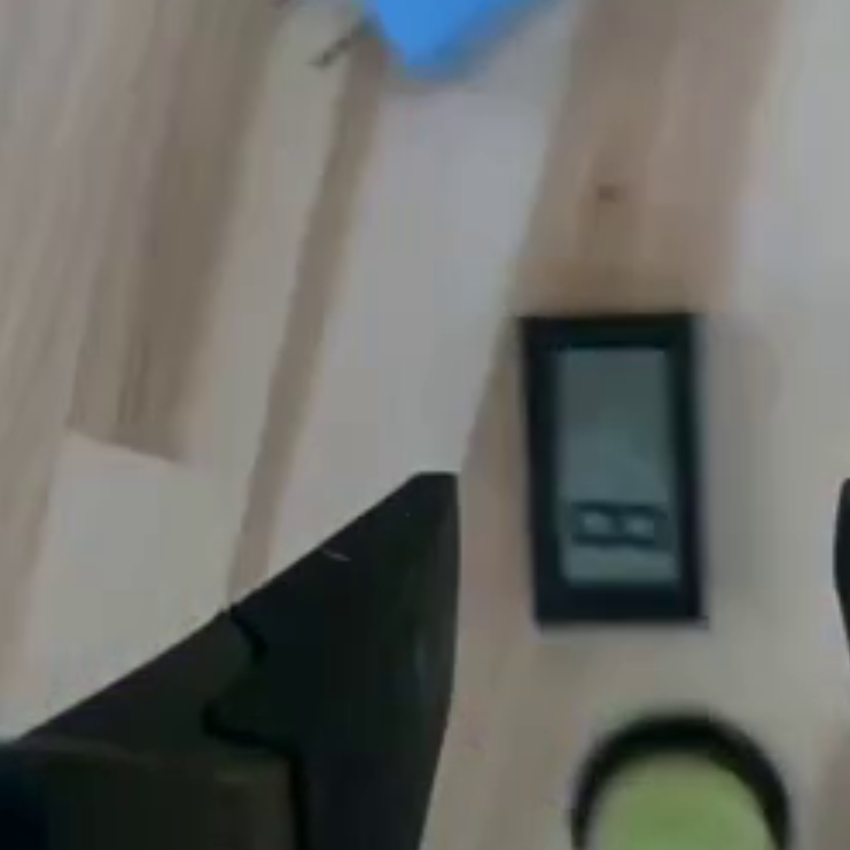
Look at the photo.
If you start at the black flat rectangle and move toward the black-topped green cylinder in the picture, do you go down or up?
down
From this view, does the black flat rectangle appear wider than 0.01 meters? (Y/N)
Y
